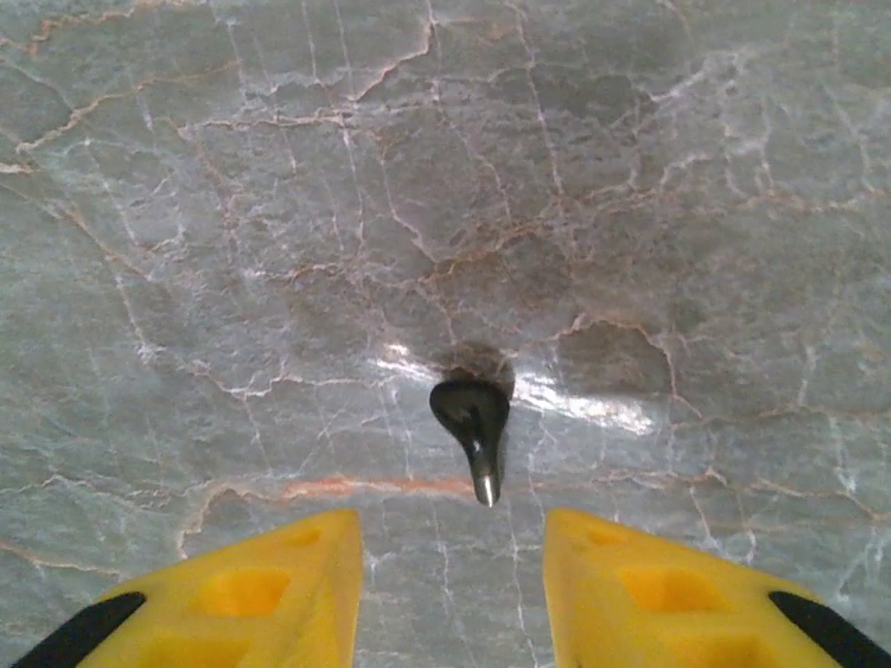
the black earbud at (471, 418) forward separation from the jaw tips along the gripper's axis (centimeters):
2.4
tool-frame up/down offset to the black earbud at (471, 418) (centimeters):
up 0.7
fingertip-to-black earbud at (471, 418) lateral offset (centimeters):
right 0.4
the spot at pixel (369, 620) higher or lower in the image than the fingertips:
lower
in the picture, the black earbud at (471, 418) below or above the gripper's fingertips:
above
